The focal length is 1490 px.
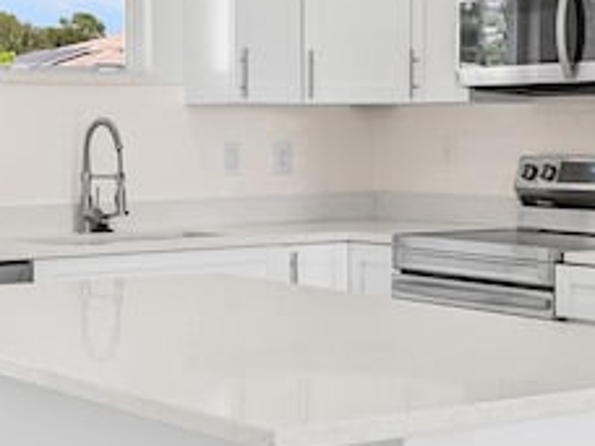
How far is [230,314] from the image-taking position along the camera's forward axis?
280cm

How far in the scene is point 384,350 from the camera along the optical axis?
231cm

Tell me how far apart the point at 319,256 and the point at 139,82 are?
3.09ft

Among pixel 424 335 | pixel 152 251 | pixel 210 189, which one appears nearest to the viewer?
pixel 424 335

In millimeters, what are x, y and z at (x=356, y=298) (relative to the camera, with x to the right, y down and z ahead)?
(120, 153, 3040)

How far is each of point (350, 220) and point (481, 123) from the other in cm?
68

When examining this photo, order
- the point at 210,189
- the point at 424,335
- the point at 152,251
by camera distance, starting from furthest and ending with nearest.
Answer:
the point at 210,189
the point at 152,251
the point at 424,335

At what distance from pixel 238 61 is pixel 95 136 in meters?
0.59

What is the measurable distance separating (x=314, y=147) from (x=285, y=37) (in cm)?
68

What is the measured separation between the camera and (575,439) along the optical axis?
6.88 feet

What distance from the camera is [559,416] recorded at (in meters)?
2.05

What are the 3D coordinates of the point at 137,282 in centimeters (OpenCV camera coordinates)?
(-35, 13, 332)

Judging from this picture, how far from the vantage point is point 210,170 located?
5606 millimetres

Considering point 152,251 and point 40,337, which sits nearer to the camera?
point 40,337

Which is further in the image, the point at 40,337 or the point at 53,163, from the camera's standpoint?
the point at 53,163

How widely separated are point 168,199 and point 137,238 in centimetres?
45

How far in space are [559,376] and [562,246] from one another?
242 centimetres

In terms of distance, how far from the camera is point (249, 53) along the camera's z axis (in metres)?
5.28

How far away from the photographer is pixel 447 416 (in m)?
1.83

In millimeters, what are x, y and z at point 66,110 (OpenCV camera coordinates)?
(-812, -396, 5268)

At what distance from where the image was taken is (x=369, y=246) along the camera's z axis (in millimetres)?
5116

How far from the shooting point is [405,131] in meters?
5.94
